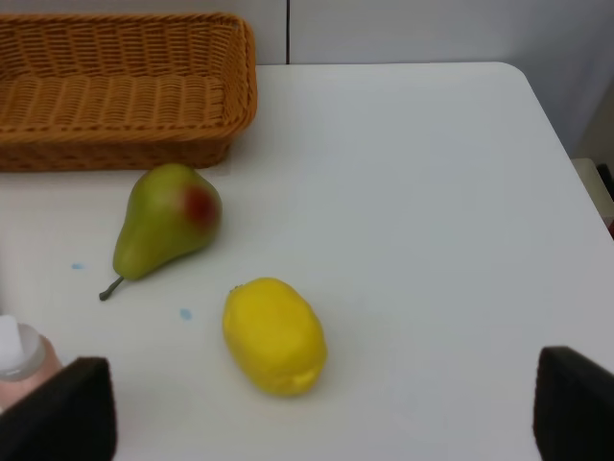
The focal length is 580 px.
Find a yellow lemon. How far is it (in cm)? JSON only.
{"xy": [275, 334], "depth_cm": 36.3}
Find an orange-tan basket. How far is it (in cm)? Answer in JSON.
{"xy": [120, 91], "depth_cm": 61.8}
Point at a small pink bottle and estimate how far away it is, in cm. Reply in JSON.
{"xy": [17, 360], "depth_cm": 28.6}
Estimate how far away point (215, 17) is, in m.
0.603
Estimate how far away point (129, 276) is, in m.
0.444
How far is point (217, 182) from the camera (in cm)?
53.4
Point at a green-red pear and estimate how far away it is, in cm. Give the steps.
Pixel: (165, 221)
Edge pixels: (131, 193), (167, 262)
Size in pixels = √((167 - 131)² + (262 - 193)²) = 78 px
Actual size ≈ 6.0 cm
Distance = focal length · actual size / size in pixels = 580 · 6.0 / 78 = 44.6 cm
